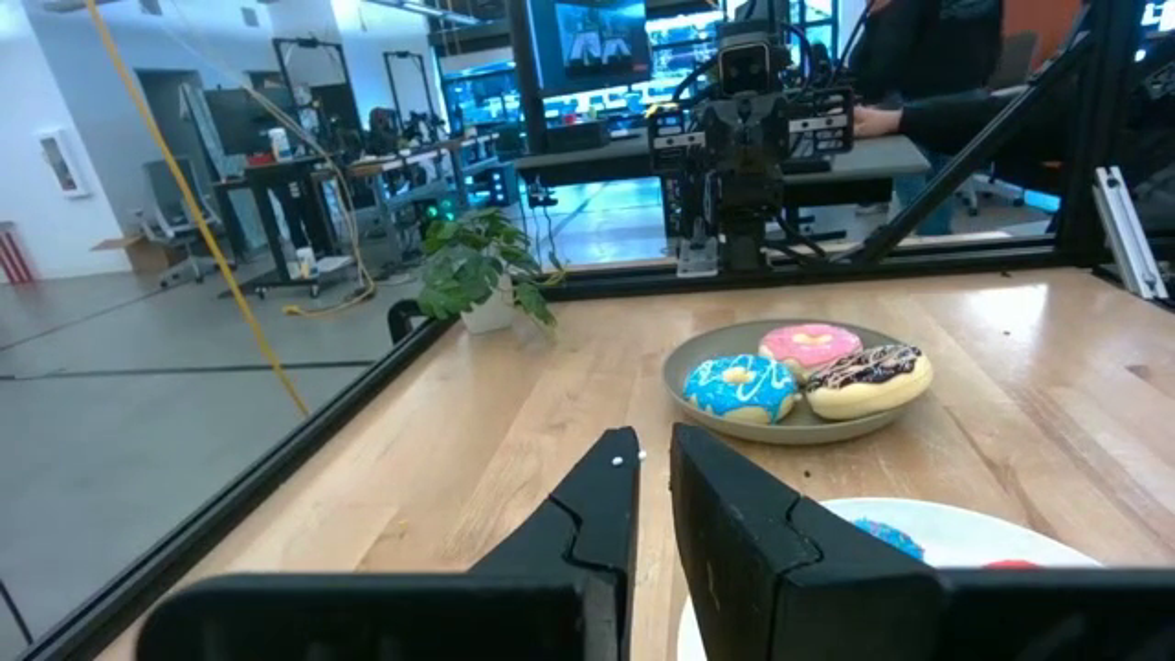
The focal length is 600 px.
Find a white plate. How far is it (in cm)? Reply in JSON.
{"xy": [964, 538], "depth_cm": 29.1}
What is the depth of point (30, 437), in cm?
248.2
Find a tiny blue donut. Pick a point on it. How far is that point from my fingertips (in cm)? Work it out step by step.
Where the fingertips would meet: at (647, 440), depth ≈ 11.0 cm
Tiny blue donut: at (740, 386), depth ≈ 42.8 cm
Forward = object depth − fingertip depth = 42.8 − 11.0 = 31.8 cm
Right of the fingertips ≈ 9.7 cm
Down from the fingertips ≈ 1.7 cm
Distance = √(forward² + right² + down²) = √(31.8² + 9.7² + 1.7²) = 33.3 cm
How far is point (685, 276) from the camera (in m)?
0.75
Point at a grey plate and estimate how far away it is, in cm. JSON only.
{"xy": [805, 430], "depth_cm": 38.9}
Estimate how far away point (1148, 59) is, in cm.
58.7
